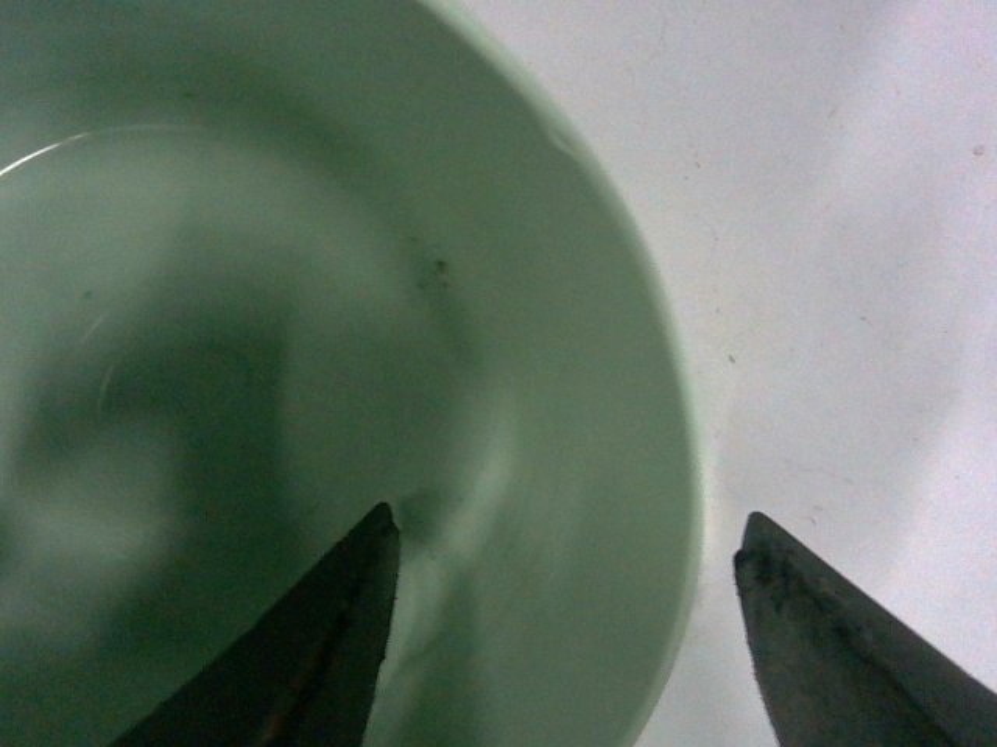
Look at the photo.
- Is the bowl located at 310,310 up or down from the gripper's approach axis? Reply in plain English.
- To aim directly at the bowl located at 310,310, the end effector must shift, in its own frame, up.
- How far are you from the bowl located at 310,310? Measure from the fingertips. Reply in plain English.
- The gap from the gripper tips to the bowl located at 310,310 is around 56 mm.
